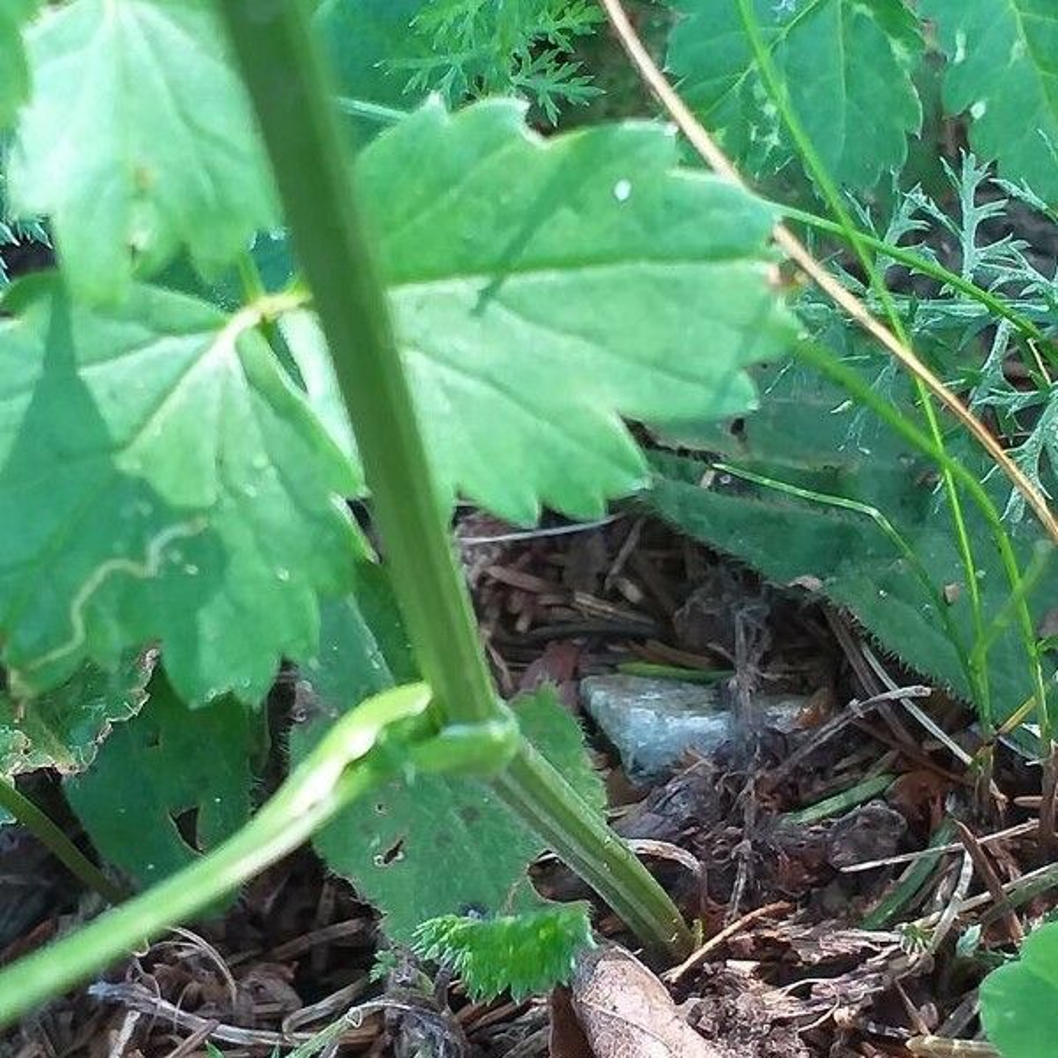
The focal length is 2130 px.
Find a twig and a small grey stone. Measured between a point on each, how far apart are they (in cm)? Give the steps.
Twig: at (723, 938), depth ≈ 28.3 cm
Small grey stone: at (667, 718), depth ≈ 31.0 cm
Offset in the image plane ≈ 2.8 cm
Depth offset = 31.0 - 28.3 = 2.7 cm
Straight-line distance = √(offset in the image plane² + depth offset²) = √(2.8² + 2.7²) = 3.9 cm
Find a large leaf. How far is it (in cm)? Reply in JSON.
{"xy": [563, 298], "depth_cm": 22.1}
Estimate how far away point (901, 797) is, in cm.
30.0
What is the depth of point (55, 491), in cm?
22.3
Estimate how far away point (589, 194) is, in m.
0.22
